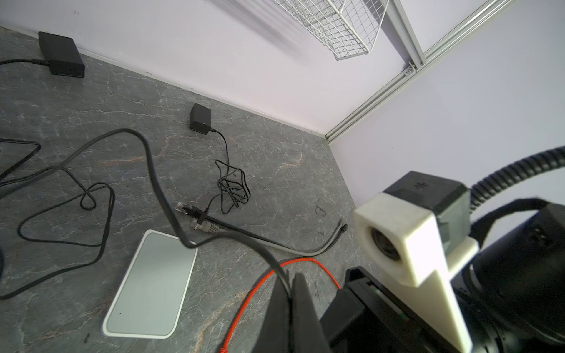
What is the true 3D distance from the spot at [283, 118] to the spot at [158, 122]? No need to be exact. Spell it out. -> Thirty-nine centimetres.
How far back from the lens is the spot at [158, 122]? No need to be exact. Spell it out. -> Thirty-six centimetres.
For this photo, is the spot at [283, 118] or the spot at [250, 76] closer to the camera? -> The spot at [250, 76].
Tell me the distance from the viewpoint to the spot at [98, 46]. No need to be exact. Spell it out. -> Thirty-five centimetres.
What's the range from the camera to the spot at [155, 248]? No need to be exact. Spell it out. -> Twenty-five centimetres.
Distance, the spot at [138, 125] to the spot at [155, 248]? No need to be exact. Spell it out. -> Twenty centimetres.
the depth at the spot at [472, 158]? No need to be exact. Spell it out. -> Fifty-nine centimetres.
